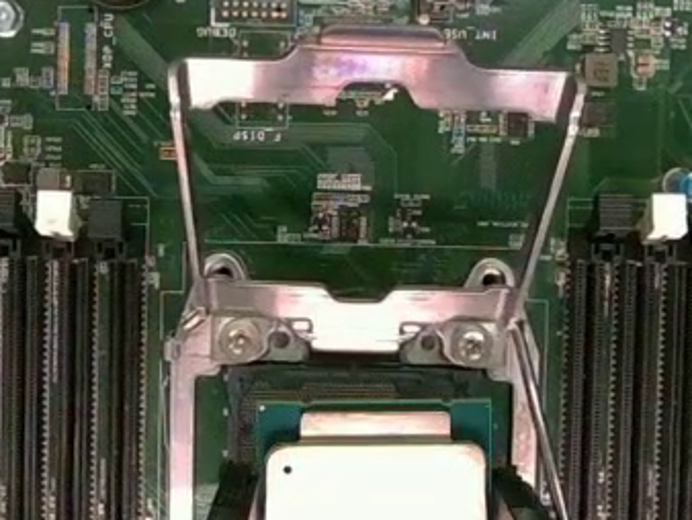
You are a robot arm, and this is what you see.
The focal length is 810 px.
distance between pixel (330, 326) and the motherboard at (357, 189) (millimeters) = 29
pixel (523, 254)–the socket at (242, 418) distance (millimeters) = 66
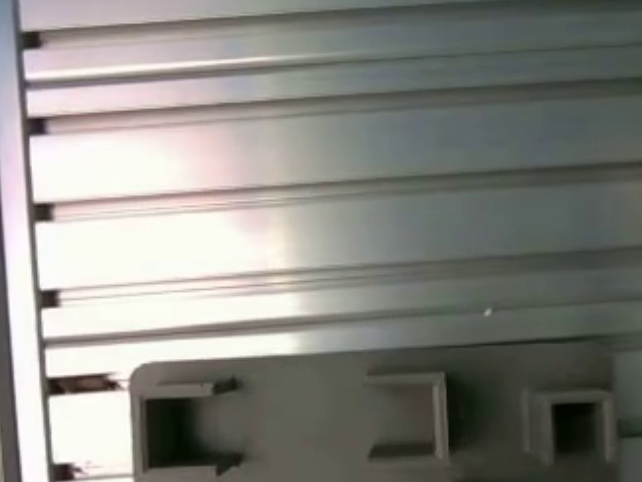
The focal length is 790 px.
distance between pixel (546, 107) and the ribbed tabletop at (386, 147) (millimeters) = 76
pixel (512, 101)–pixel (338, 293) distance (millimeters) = 119
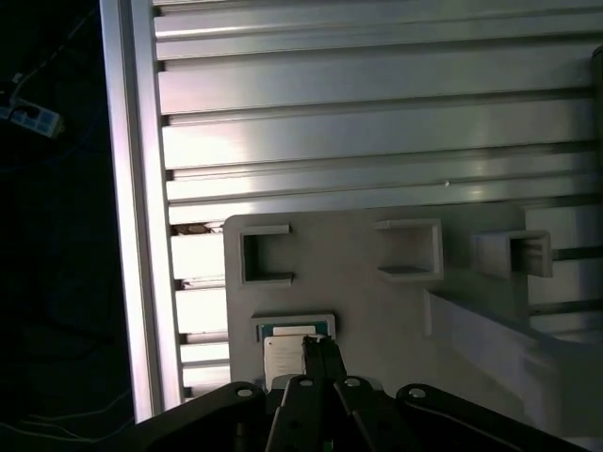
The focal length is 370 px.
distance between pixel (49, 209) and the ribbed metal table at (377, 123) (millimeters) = 1132
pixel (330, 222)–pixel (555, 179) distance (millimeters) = 170
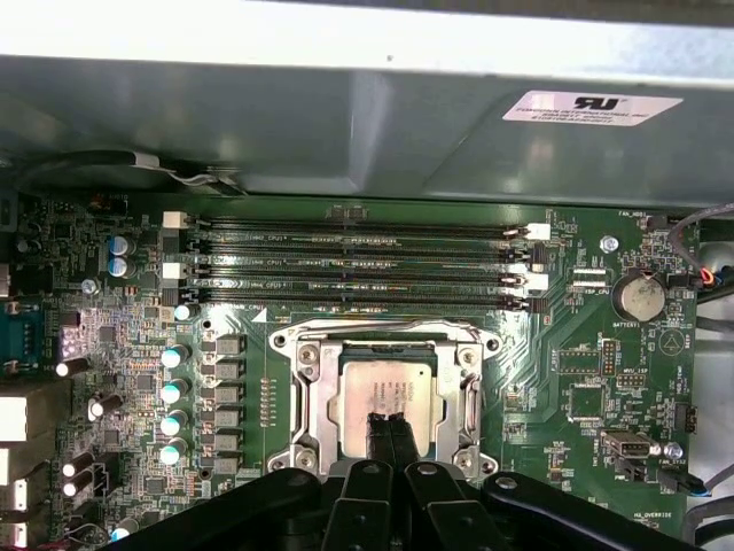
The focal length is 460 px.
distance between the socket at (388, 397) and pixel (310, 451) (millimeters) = 42
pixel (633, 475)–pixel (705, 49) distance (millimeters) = 189
